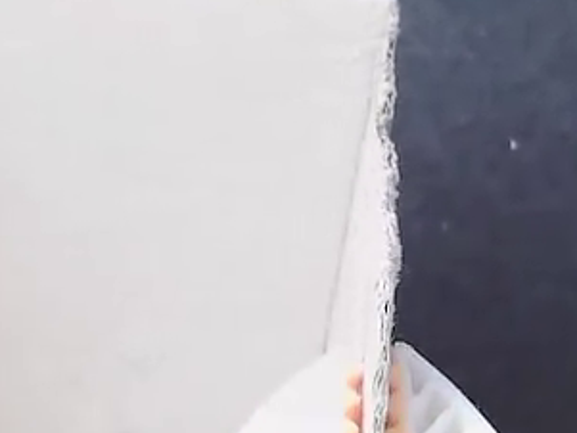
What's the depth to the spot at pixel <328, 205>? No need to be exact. 17 centimetres
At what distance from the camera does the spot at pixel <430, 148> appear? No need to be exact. 28 centimetres
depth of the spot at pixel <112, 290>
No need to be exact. 19 centimetres
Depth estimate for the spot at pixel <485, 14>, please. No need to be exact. 28 centimetres
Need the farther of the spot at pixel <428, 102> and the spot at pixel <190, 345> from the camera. the spot at pixel <428, 102>
